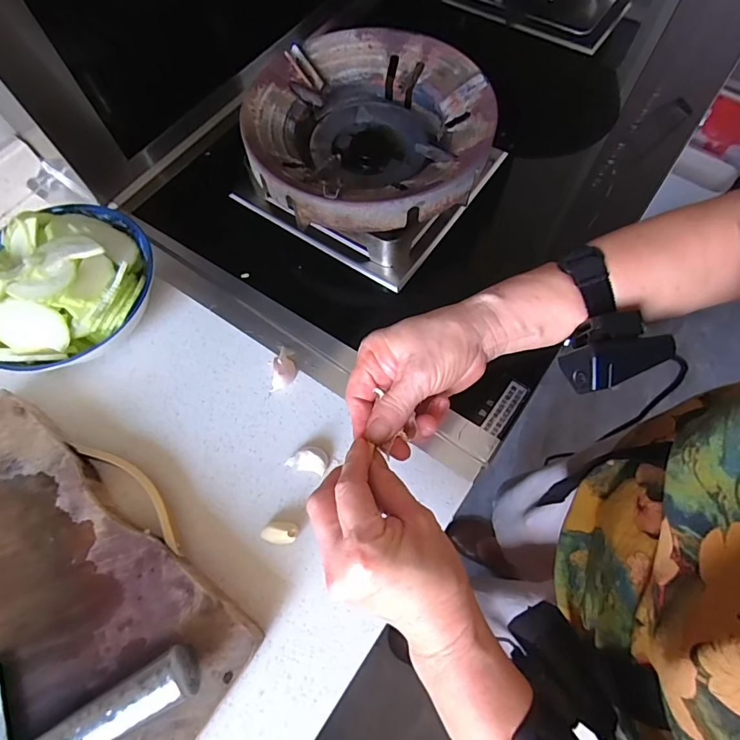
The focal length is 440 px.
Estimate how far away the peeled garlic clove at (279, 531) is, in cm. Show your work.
Endpoints: (261, 532), (297, 534)
True span ~ 2.9 cm
Apparent span = sqrt((297 - 261)**2 + (534 - 532)**2) = 36 px
Distance from the camera = focal length * true span / apparent span = 440 * 2.9 / 36 = 35.4 cm
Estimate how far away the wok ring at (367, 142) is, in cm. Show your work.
Endpoints: (239, 123), (497, 123)
True span ~ 27.5 cm
Apparent span = 497 - 239 = 258 px
Distance from the camera = focal length * true span / apparent span = 440 * 27.5 / 258 = 46.9 cm
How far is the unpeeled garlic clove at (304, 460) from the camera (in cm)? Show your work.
Endpoints: (288, 458), (327, 468)
True span ~ 3.5 cm
Apparent span = sqrt((327 - 288)**2 + (468 - 458)**2) = 40 px
Distance from the camera = focal length * true span / apparent span = 440 * 3.5 / 40 = 38.5 cm
